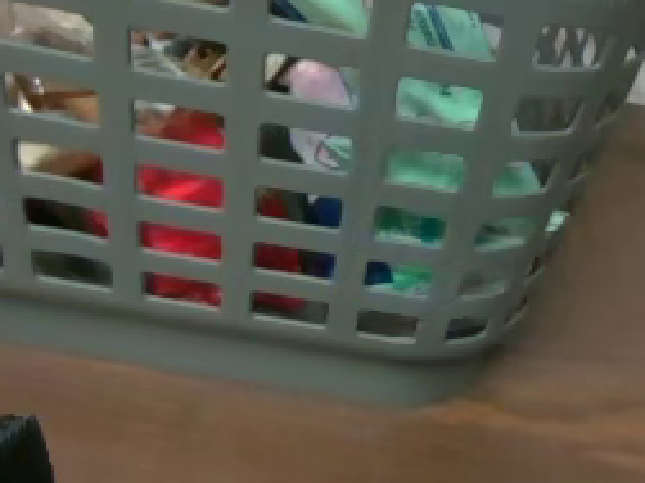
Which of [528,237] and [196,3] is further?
[528,237]

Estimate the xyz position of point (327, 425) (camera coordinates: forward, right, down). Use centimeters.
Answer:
(32.4, 0.4, 6.8)

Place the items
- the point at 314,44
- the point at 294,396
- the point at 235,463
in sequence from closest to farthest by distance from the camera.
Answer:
the point at 314,44, the point at 235,463, the point at 294,396

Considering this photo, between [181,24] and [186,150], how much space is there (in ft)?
0.13

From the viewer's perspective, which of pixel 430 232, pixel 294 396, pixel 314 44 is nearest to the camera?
pixel 314 44

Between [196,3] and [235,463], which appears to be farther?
[235,463]

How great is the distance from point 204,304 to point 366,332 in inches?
2.26

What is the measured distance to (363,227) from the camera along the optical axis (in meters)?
0.27

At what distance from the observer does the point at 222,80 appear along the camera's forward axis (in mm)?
252

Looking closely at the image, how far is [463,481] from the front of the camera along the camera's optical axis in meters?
0.31

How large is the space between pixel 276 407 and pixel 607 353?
0.495ft

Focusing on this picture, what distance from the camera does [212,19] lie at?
0.741ft

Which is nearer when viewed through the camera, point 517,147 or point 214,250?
point 517,147

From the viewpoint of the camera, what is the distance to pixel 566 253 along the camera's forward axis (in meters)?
0.43

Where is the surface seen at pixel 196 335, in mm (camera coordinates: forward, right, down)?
(322, -44, 33)

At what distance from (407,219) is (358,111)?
0.165ft

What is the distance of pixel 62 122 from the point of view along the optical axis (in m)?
0.26

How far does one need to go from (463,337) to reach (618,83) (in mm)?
113

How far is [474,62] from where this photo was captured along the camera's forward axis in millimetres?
220

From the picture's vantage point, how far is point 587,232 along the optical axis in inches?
17.57

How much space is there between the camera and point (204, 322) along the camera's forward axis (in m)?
0.31

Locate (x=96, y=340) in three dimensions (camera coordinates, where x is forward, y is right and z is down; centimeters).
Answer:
(33.5, -8.1, 3.6)

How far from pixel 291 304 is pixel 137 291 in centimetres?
5.2
